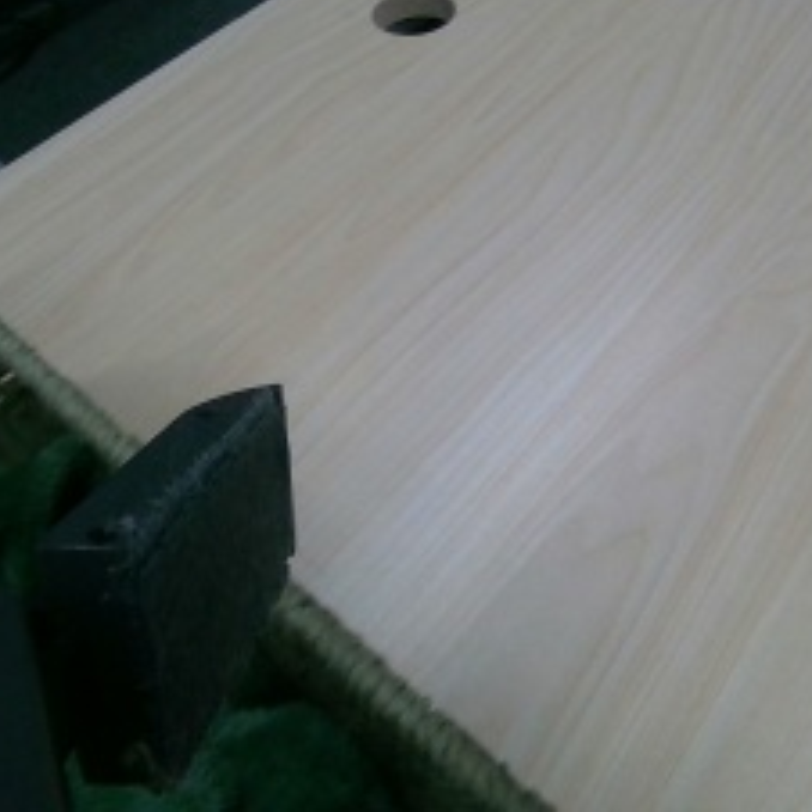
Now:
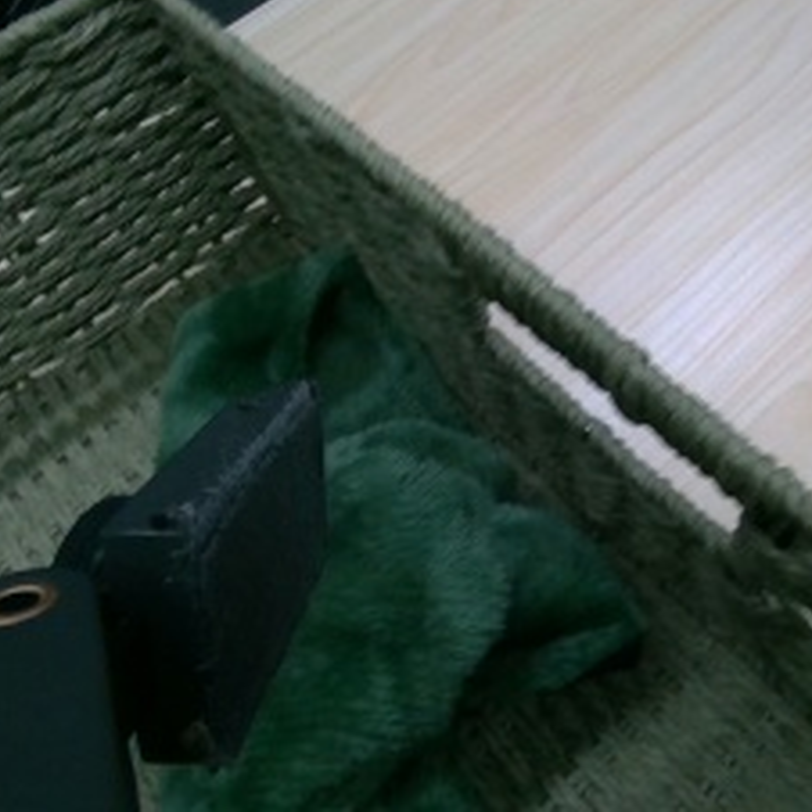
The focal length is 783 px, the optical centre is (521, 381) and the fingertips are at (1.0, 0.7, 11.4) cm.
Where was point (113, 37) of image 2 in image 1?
out of view
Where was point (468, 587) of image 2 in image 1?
out of view
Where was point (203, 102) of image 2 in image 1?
out of view
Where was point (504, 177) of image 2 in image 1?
[282, 323]
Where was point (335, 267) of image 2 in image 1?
[74, 458]
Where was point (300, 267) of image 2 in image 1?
[37, 458]
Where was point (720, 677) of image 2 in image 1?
out of view
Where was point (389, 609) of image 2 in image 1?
out of view
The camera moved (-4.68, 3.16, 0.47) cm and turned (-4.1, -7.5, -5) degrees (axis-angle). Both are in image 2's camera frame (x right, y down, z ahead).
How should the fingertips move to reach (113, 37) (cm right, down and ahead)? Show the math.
In image 1: out of view, so can't triangulate
Depth: about 23.6 cm
Right of the camera: about -12.4 cm
Down from the camera: about -10.5 cm
From the fingertips = (right, down, depth) - fingertips = (-12.4, -10.5, 23.6) - (1.0, 0.7, 11.4) = (-13.4, -11.2, 12.2) cm
Between the fingers? no
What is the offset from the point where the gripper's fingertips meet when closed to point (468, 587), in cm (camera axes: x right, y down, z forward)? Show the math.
In image 1: out of view, so can't triangulate
Depth: about 17.4 cm
Right of the camera = (x - centre x) * depth / focal length = (468 - 521) * 17.4 / 783 = -1.2 cm
Down from the camera = (y - centre y) * depth / focal length = (587 - 381) * 17.4 / 783 = 4.6 cm
From the fingertips = (right, down, depth) - fingertips = (-1.2, 4.6, 17.4) - (1.0, 0.7, 11.4) = (-2.2, 3.9, 6.0) cm
Between the fingers? no
